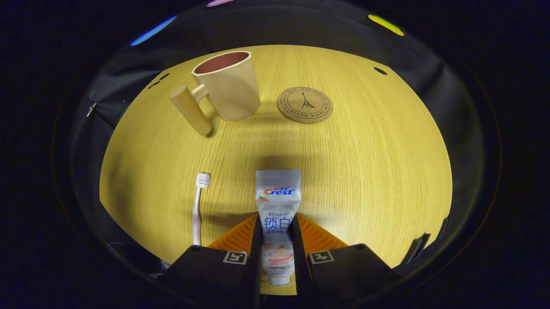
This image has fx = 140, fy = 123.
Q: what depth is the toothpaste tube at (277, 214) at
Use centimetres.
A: Somewhere near 12.2 cm.
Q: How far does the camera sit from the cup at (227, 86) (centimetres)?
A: Close to 13.0 cm.
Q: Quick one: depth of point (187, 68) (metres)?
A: Roughly 0.313 m.
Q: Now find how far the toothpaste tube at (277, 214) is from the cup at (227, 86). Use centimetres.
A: About 16.5 cm.
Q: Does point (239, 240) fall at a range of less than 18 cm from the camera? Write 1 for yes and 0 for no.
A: 1
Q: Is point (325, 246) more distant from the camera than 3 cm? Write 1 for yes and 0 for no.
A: 1
